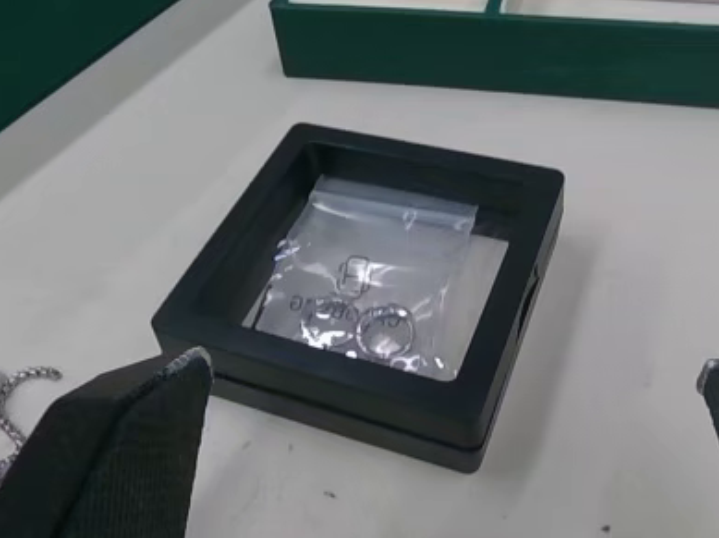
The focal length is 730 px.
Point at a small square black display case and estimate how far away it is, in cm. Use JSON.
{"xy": [438, 422], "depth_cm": 12.8}
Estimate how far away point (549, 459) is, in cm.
13.7
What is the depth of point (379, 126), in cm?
20.5
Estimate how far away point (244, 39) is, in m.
0.238
